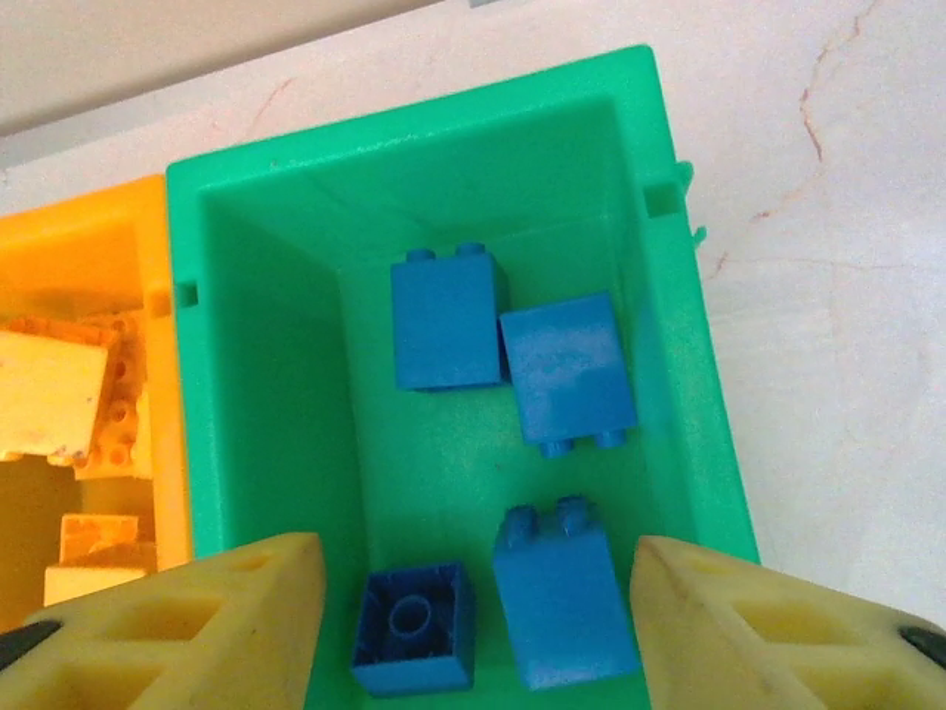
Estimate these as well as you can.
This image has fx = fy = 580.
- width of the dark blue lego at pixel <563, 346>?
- ~0.031 meters.
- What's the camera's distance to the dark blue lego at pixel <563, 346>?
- ~0.163 meters.
